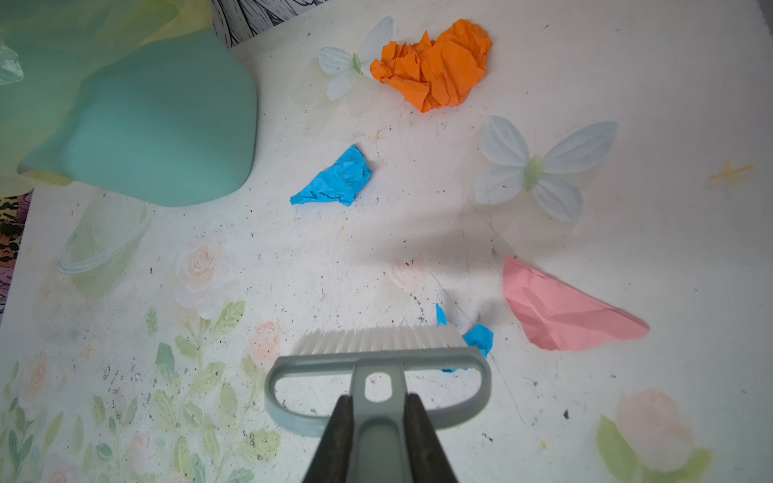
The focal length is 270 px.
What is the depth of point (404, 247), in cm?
26.5
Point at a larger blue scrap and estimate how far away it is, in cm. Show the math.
Position in the image: (334, 179)
Opposite edges: (321, 172), (350, 205)
Span in the image = √((350 - 321)² + (205 - 172)²) = 44 px
Actual span ≈ 5.0 cm
Distance = focal length × actual span / span in the image = 270 × 5.0 / 44 = 30.7 cm
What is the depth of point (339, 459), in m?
0.064
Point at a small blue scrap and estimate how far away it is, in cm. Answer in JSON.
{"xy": [479, 336], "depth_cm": 20.6}
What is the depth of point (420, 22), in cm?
30.7
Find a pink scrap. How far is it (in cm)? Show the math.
Position in the image: (561, 313)
Opposite edges: (550, 350), (579, 291)
Span in the image = √((579 - 550)² + (350 - 291)²) = 66 px
Actual span ≈ 4.8 cm
Distance = focal length × actual span / span in the image = 270 × 4.8 / 66 = 19.6 cm
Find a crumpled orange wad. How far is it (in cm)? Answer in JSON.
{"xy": [435, 67], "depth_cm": 27.4}
